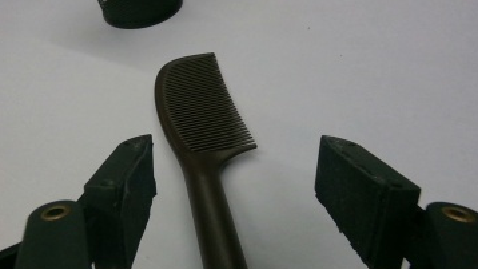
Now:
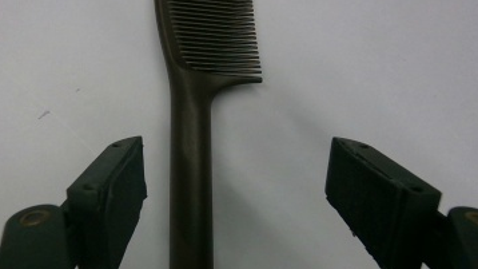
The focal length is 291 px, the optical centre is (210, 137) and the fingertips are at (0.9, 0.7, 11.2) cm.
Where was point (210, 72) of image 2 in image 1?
[212, 151]
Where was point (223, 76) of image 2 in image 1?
[224, 150]
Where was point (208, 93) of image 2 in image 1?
[215, 165]
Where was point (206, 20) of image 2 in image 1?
[199, 117]
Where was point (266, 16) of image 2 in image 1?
[247, 111]
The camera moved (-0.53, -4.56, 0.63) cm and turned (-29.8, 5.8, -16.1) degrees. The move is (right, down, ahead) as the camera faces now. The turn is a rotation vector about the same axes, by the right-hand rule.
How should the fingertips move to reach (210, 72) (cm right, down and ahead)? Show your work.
Same point in image 1: (212, 151)
Lens distortion: small
Corrected for the turn = (212, 151) rotated by (29.8, -5.8, 16.1) degrees = (200, -14)
Disparity in y = -14 − 72 = -86 px
Pixels from centre = -14 − 137 = -151 px
Depth = (focal length × move down − pixels from centre × move ahead) ÷ disparity = (291 × (-4.56) − (-151) × 0.63) ÷ (-86) = (-1326.96 − (-95.13)) ÷ (-86) = -1231.83 ÷ (-86) = 14.3 cm
Right of the camera = (x − centre x) × depth ÷ focal length = (210 − 210) × 14.3 ÷ 291 = 0.0 cm
Down from the camera = (y − centre y) × depth ÷ focal length = (72 − 137) × 14.3 ÷ 291 = -3.2 cm
From the fingertips = (right, down, depth) − fingertips = (0.0, -3.2, 14.3) − (0.9, 0.7, 11.2) = (-0.9, -3.9, 3.1) cm
Between the fingers? no
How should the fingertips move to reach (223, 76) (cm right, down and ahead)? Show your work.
Same point in image 1: (224, 150)
Lens distortion: small
Corrected for the turn = (224, 150) rotated by (29.8, -5.8, 16.1) degrees = (213, -11)
Disparity in y = -11 − 76 = -87 px
Pixels from centre = -11 − 137 = -148 px
Depth = (focal length × move down − pixels from centre × move ahead) ÷ disparity = (291 × (-4.56) − (-148) × 0.63) ÷ (-87) = (-1326.96 − (-93.24)) ÷ (-87) = -1233.72 ÷ (-87) = 14.2 cm
Right of the camera = (x − centre x) × depth ÷ focal length = (223 − 210) × 14.2 ÷ 291 = 0.6 cm
Down from the camera = (y − centre y) × depth ÷ focal length = (76 − 137) × 14.2 ÷ 291 = -3.0 cm
From the fingertips = (right, down, depth) − fingertips = (0.6, -3.0, 14.2) − (0.9, 0.7, 11.2) = (-0.3, -3.7, 3.0) cm
Between the fingers? no
